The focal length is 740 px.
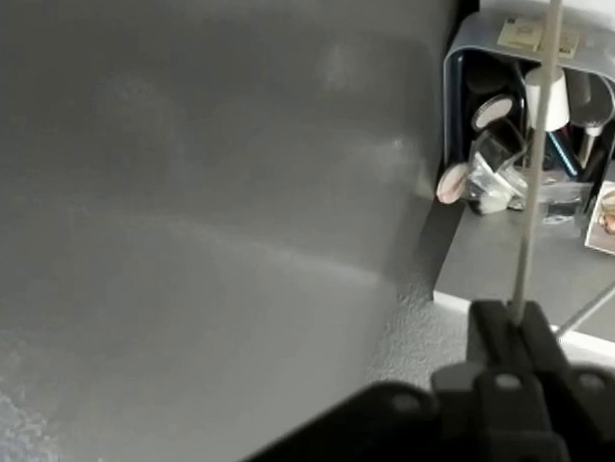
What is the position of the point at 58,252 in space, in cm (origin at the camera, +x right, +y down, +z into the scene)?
(-7.6, 0.7, 23.3)

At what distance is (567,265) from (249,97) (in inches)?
18.59

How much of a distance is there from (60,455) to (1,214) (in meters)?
0.095

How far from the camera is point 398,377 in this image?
2.261 ft

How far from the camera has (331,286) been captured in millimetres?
508

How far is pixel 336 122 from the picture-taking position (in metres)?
0.434

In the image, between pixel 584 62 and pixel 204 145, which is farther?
pixel 584 62

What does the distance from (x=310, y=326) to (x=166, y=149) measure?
237mm

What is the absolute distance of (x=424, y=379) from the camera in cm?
68.3

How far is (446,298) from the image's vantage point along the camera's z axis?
0.713 metres

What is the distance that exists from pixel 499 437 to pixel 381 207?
19.06 inches

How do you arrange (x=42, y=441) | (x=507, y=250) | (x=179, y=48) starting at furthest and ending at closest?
(x=507, y=250)
(x=179, y=48)
(x=42, y=441)

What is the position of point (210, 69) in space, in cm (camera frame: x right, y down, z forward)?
(-3.7, -6.2, 29.1)

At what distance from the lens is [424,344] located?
699 mm

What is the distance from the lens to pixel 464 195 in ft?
2.401

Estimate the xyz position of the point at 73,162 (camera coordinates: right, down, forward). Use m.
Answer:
(-0.070, -0.020, 0.230)

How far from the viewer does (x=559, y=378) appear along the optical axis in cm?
12.6

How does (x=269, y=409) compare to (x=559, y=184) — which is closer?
(x=269, y=409)

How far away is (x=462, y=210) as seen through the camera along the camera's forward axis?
757 mm

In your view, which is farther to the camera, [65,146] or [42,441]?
[42,441]

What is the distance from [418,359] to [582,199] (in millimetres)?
213

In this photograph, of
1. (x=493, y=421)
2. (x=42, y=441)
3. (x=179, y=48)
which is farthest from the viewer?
(x=179, y=48)

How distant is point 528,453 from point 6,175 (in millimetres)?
162
